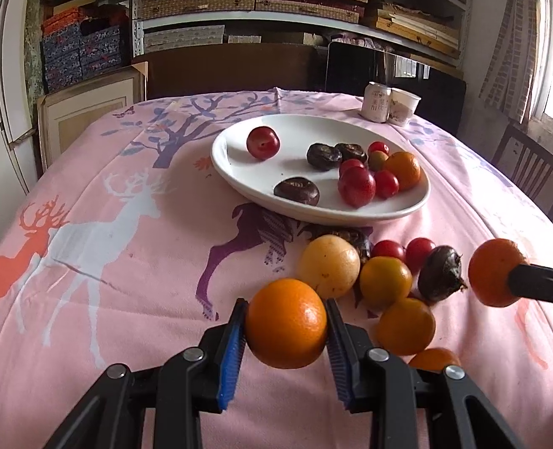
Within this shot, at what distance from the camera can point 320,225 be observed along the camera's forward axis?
233 mm

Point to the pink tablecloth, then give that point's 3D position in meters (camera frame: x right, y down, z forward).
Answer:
[128, 260], at (-0.123, 0.028, 0.189)

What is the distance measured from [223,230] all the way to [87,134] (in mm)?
445

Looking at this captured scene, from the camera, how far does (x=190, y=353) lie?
75 mm

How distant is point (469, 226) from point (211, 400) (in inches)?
12.89

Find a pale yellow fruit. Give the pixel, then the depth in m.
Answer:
[330, 265], 0.157 m

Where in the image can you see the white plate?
(246, 134)

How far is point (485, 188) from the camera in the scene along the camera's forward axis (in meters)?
0.341

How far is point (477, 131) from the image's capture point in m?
1.214

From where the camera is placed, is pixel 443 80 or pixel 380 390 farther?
pixel 443 80

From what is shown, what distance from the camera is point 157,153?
339mm

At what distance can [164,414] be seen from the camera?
0.048 m

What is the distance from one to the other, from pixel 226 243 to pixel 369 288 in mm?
120

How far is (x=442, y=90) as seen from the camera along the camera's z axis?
1168 millimetres

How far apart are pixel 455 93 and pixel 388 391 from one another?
178.0 cm

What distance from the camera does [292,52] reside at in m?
1.063

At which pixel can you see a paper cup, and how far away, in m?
(404, 104), 0.501 m

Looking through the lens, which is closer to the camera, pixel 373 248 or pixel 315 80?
pixel 373 248

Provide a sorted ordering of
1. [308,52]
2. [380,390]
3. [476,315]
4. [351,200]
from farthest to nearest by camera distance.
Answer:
[308,52] → [351,200] → [476,315] → [380,390]

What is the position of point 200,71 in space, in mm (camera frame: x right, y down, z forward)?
(-364, -733, 1040)

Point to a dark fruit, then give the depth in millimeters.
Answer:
[440,269], 160 millimeters

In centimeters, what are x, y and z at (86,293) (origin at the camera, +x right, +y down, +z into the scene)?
(-15.0, 5.1, 15.7)

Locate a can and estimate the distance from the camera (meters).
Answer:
[376, 101], 0.509 meters
